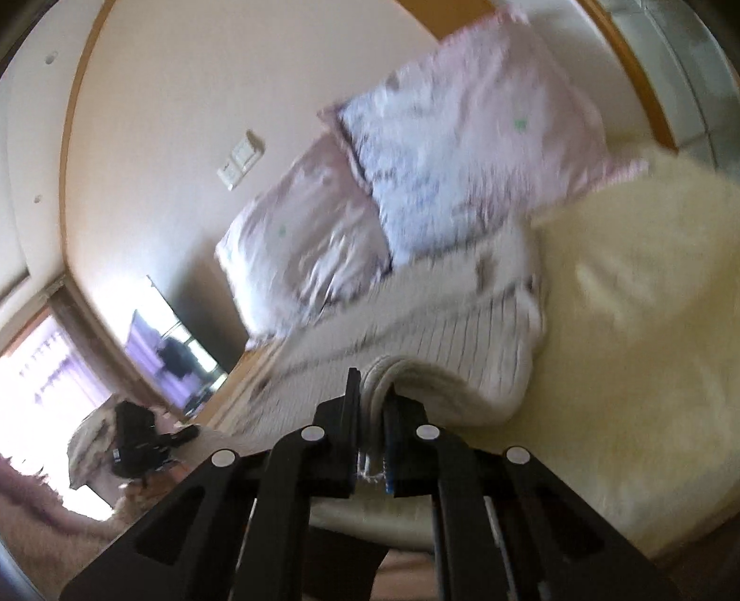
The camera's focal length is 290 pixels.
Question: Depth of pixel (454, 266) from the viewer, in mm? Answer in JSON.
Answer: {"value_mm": 401}

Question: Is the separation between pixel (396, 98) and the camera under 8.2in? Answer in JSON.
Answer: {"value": false}

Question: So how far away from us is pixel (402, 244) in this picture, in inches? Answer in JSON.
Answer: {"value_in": 19.3}

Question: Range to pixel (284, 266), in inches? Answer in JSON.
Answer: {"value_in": 24.7}

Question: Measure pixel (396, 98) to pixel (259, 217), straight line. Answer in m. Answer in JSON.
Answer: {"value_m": 0.398}

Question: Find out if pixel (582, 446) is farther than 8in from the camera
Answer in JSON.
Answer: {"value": false}

